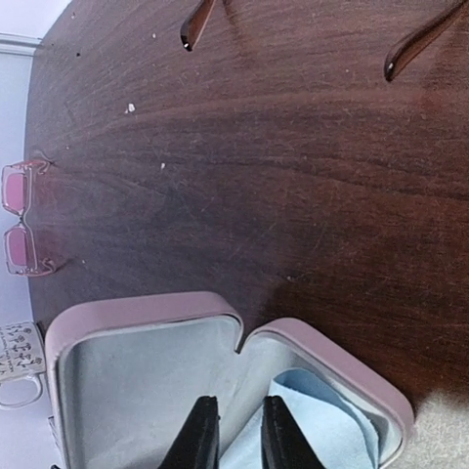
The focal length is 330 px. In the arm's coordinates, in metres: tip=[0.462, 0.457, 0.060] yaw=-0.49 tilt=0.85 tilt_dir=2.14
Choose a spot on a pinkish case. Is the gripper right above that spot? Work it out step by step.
Pinkish case: pixel (133, 361)
Where the gripper would land: (282, 385)
Error right in the image ≈ -0.032 m
Error up in the image ≈ 0.013 m
Image right, in the arm's axes = (cos(yaw), sin(yaw)) = (cos(-0.49), sin(-0.49)) = (0.882, -0.471)
Image up, in the arm's axes = (-sin(yaw), cos(yaw)) = (0.471, 0.882)
Move = error right × image right + error up × image up = -0.032 × (0.882, -0.471) + 0.013 × (0.471, 0.882) = (-0.022, 0.027) m
New position = tip + move = (0.462, 0.457) + (-0.022, 0.027) = (0.440, 0.484) m
Length of the move = √((-0.022)² + 0.027²) = 0.035 m
Lined up (within 0.02 m)? 0.035 ≥ 0.02, so no
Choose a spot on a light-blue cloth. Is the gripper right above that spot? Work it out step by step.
Light-blue cloth: pixel (341, 435)
Where the gripper would land: (282, 385)
Error right in the image ≈ 0.023 m
Error up in the image ≈ -0.015 m
Image right, in the arm's axes = (cos(yaw), sin(yaw)) = (cos(-0.49), sin(-0.49)) = (0.882, -0.471)
Image up, in the arm's axes = (-sin(yaw), cos(yaw)) = (0.471, 0.882)
Move = error right × image right + error up × image up = 0.023 × (0.882, -0.471) + (-0.015) × (0.471, 0.882) = (0.013, -0.024) m
New position = tip + move = (0.462, 0.457) + (0.013, -0.024) = (0.475, 0.433) m
Length of the move = √(0.013² + (-0.024)²) = 0.027 m
Lined up (within 0.02 m)? 0.027 ≥ 0.02, so no
